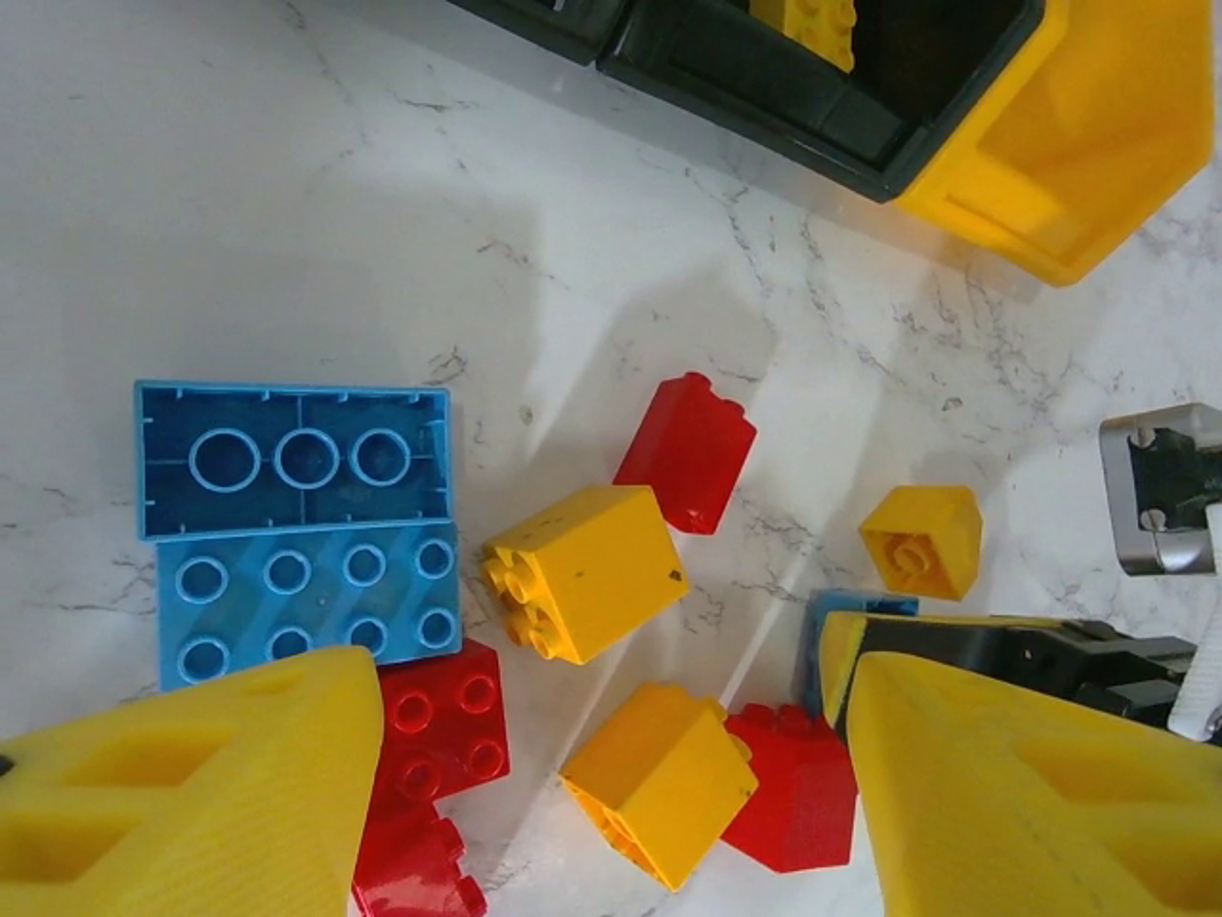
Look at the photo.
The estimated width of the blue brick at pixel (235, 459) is 3 cm.
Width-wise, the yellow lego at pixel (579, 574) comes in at 5 cm.
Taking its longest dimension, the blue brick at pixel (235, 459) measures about 6 cm.
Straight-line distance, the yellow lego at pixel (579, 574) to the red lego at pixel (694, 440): 6 cm.
